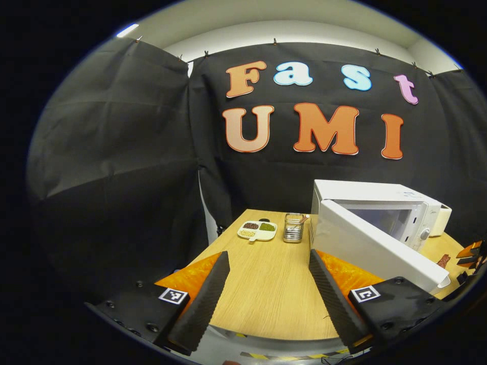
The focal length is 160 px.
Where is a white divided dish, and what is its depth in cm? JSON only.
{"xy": [262, 234], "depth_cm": 64.6}
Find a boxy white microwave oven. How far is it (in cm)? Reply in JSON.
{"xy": [393, 227], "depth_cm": 41.4}
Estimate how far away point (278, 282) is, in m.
0.392
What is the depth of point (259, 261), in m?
0.492
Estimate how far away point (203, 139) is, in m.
1.047
